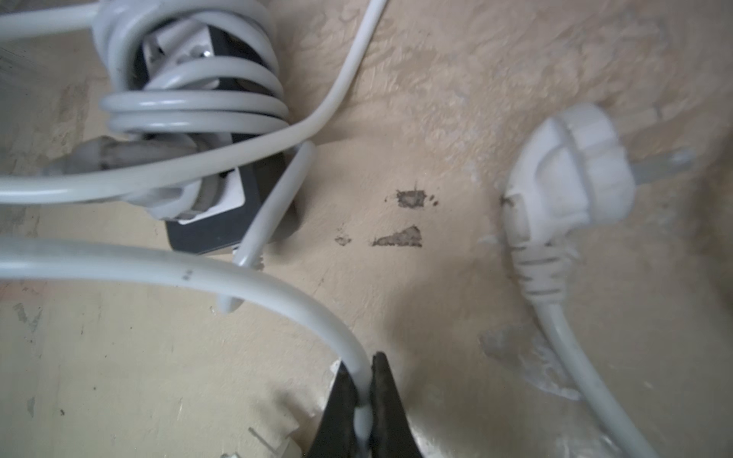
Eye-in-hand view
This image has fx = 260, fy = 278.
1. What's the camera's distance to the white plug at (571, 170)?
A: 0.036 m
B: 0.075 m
B
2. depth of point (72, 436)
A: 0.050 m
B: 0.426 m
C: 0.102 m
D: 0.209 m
D
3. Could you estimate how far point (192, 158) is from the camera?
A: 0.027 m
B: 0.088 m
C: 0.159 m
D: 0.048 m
B
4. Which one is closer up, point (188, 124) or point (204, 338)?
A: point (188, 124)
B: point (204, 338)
A
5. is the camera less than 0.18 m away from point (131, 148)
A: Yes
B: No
A
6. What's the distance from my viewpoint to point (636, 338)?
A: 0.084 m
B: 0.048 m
A
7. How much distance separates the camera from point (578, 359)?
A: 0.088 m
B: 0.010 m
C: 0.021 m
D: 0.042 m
A
